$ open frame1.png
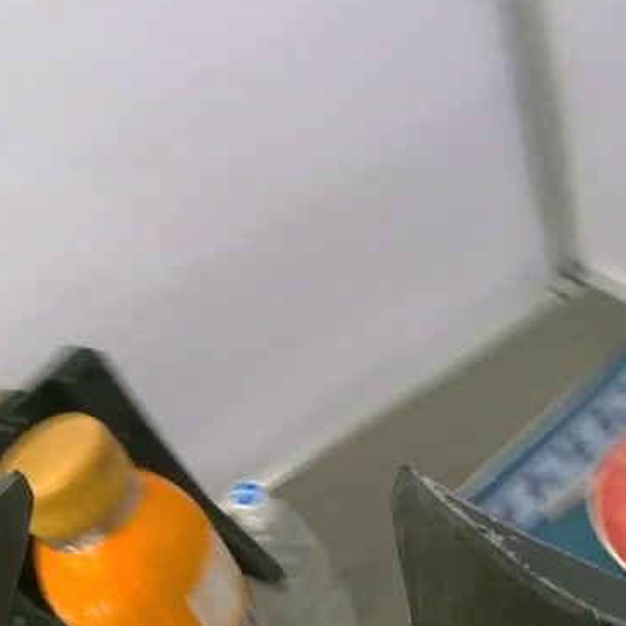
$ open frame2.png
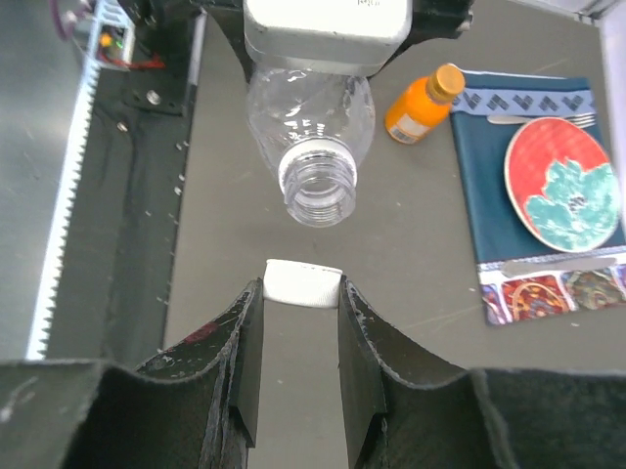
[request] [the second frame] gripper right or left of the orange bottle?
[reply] left
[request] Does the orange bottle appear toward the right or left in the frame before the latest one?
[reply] left
